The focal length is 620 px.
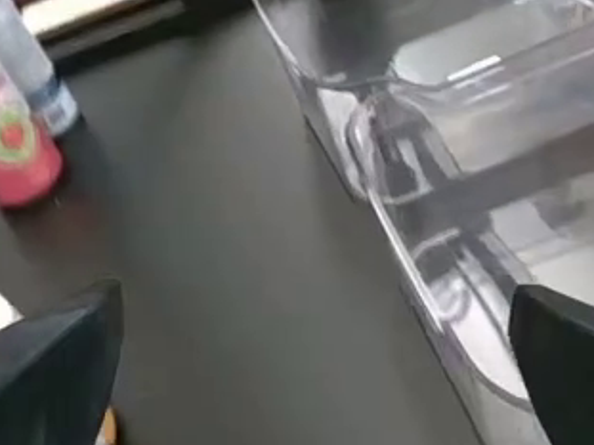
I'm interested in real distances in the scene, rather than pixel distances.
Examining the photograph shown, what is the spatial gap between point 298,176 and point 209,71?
18.2cm

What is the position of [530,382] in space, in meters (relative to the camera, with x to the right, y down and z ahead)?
(0.037, 0.026, 0.103)

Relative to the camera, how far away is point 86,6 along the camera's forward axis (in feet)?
2.23

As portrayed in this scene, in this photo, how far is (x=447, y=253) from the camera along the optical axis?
36.1cm

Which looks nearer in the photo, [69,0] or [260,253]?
[260,253]

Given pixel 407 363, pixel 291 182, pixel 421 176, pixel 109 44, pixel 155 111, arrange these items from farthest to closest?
pixel 109 44
pixel 155 111
pixel 291 182
pixel 421 176
pixel 407 363

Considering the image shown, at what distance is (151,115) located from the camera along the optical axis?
53.8 cm

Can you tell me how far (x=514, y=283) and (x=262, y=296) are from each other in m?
0.14

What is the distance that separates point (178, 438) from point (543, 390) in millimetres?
269

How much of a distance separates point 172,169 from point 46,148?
0.345ft

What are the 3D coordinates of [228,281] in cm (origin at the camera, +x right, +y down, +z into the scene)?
(-4.4, 3.7, 39.2)

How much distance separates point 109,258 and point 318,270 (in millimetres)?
154

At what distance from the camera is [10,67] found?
1.608 feet

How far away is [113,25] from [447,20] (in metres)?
0.34

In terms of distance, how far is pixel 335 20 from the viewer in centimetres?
52.0

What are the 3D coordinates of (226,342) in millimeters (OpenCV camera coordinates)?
(-42, 70, 363)

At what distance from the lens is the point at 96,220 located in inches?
18.22

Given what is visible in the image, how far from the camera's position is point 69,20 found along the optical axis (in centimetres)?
66.7

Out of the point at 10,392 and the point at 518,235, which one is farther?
the point at 518,235

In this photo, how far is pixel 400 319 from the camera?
344 mm

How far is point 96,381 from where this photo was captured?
92 mm

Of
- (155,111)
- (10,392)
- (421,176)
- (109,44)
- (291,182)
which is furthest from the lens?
(109,44)

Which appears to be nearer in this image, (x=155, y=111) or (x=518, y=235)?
(x=518, y=235)
